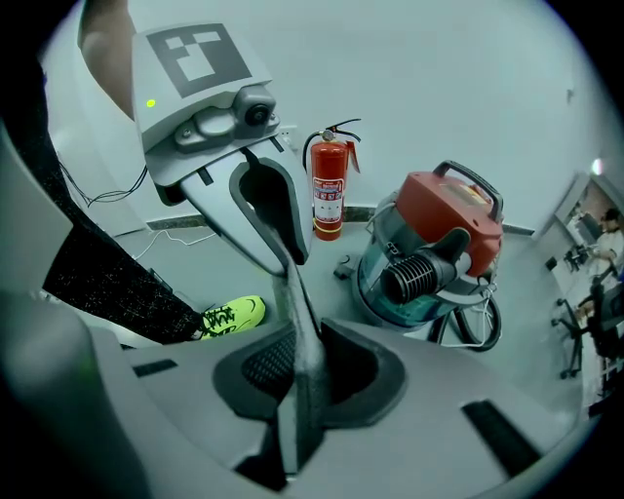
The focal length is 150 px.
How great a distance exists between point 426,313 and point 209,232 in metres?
1.010

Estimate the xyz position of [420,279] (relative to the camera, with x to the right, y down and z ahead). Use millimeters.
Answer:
(123, 36, 143)

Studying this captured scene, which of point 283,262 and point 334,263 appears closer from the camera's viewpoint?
point 283,262

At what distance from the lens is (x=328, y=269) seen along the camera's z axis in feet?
1.931

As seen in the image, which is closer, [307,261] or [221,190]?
[221,190]

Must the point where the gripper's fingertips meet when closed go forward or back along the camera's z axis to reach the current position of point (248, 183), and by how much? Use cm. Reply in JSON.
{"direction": "forward", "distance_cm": 2.2}

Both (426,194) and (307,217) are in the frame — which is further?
(426,194)

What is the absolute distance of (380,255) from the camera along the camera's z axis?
0.289 metres

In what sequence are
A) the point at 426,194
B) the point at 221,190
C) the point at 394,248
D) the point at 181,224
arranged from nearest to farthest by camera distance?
the point at 221,190, the point at 426,194, the point at 394,248, the point at 181,224

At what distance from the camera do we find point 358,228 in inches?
28.81

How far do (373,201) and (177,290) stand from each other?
39.81 inches

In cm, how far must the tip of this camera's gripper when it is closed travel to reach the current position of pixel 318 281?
45.7

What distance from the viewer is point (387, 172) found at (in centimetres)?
54.4

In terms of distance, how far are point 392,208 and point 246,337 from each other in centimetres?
28.1

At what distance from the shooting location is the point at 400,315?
0.324 meters

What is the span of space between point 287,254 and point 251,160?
8.3 cm

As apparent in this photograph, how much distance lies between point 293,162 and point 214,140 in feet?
0.221

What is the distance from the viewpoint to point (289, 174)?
11.7cm

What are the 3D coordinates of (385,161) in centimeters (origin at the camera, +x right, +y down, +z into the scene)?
(29.9, -35.2, 51.1)

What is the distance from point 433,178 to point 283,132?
499 mm

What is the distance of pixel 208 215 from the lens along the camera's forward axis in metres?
0.081

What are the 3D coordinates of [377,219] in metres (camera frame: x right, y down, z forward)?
(0.134, -0.057, 0.283)

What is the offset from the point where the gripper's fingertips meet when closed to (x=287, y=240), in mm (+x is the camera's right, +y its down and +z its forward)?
(-16, -60, 23)

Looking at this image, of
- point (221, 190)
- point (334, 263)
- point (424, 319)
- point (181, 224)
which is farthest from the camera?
point (181, 224)

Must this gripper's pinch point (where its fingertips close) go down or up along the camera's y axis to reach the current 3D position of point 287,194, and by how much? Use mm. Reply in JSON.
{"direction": "up", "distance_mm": 99}

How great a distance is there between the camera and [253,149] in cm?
9.8

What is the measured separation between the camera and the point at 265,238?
10.3 centimetres
